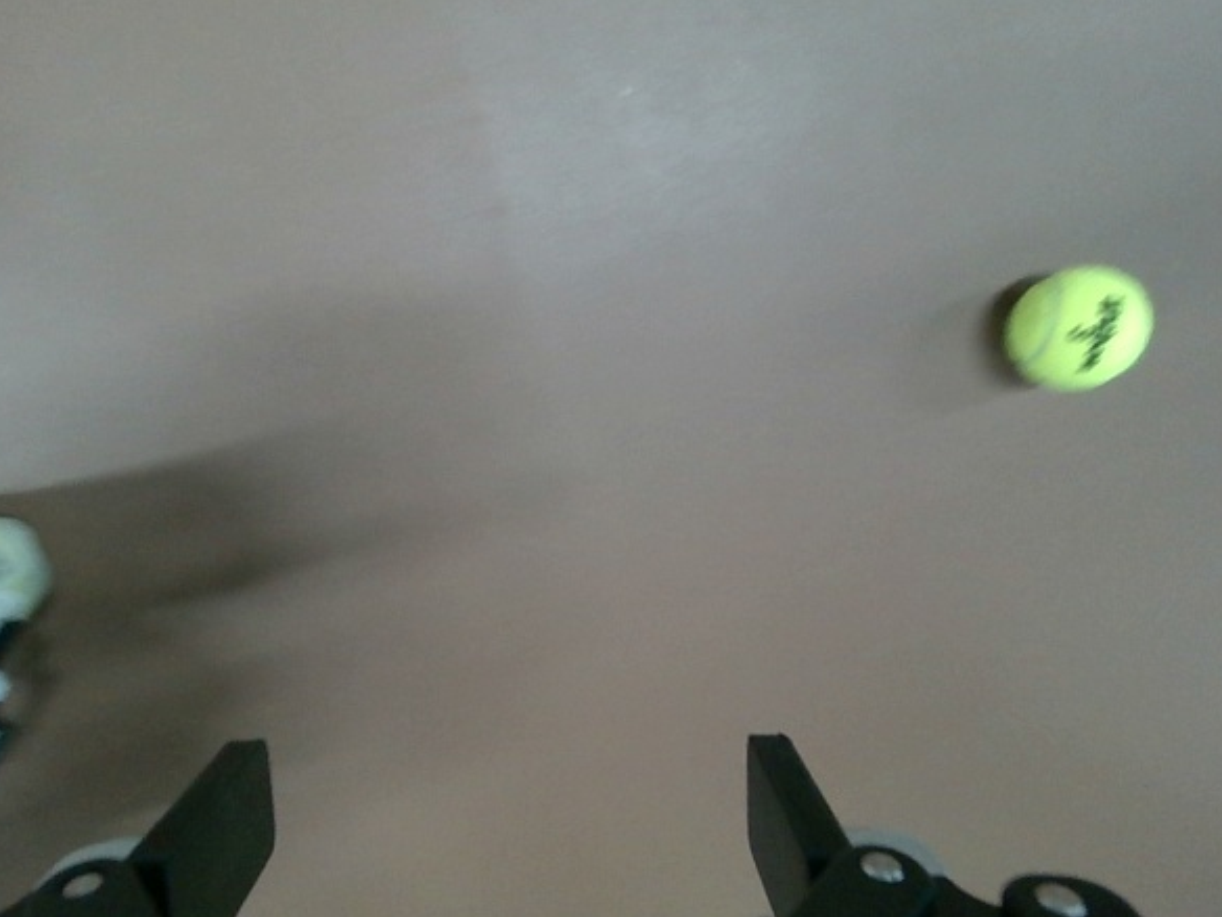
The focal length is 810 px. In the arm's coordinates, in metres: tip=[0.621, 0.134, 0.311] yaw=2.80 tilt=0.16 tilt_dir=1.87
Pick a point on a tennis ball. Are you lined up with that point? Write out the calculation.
Tennis ball: pixel (1076, 327)
Going straight down, the gripper lands at: (486, 429)
Offset right in the image: about 0.318 m
Offset up in the image: about 0.058 m
Image right, in the arm's axes = (cos(yaw), sin(yaw)) = (cos(2.80), sin(2.80)) = (-0.942, 0.335)
Image up, in the arm's axes = (-sin(yaw), cos(yaw)) = (-0.335, -0.942)
Move = offset right * image right + offset up * image up = 0.318 * (-0.942, 0.335) + 0.058 * (-0.335, -0.942) = (-0.319, 0.052) m
Goal = tip + move = (0.621, 0.134) + (-0.319, 0.052) = (0.302, 0.186) m
Length of the move = sqrt((-0.319)^2 + 0.052^2) = 0.323 m
Lined up (within 0.02 m)? 0.323 >= 0.02, so no
